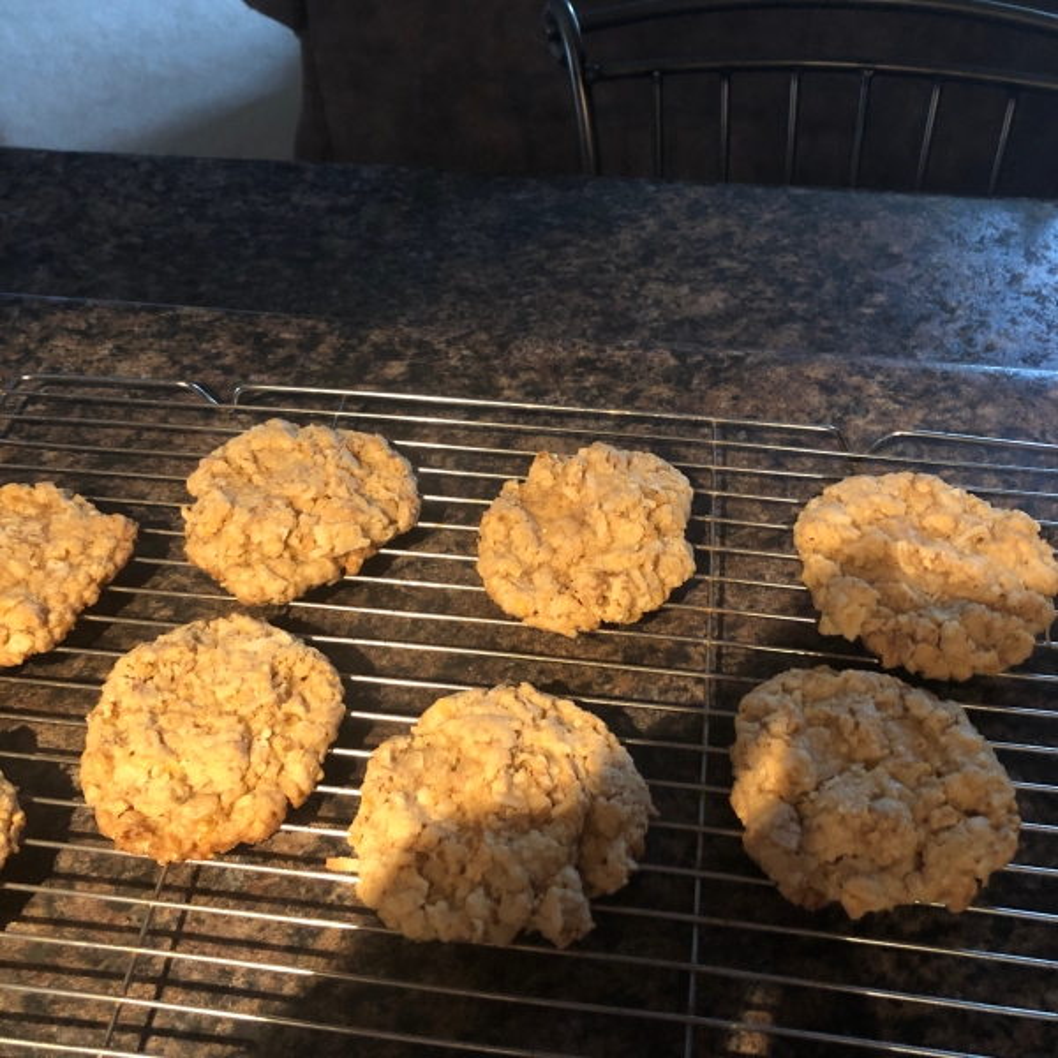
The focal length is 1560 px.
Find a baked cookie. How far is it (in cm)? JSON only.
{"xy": [498, 819], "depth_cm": 40.2}
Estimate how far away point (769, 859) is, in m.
0.40
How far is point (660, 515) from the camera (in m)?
0.46
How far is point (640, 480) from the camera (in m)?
0.47
